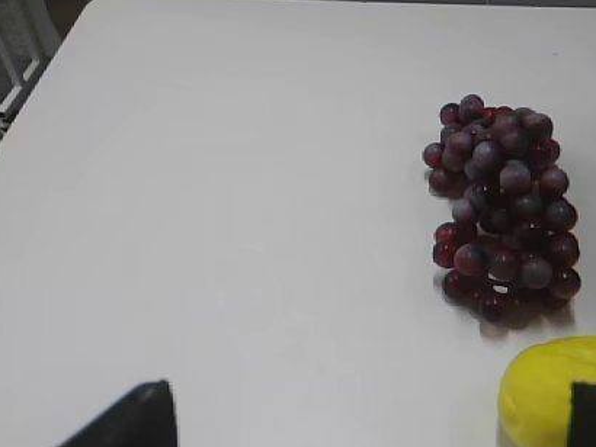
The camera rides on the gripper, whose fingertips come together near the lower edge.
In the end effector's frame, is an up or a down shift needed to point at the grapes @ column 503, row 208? You'd move down.
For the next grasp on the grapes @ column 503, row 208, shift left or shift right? Hmm, right.
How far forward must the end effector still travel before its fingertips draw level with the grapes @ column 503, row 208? About 0.329 meters, forward only.
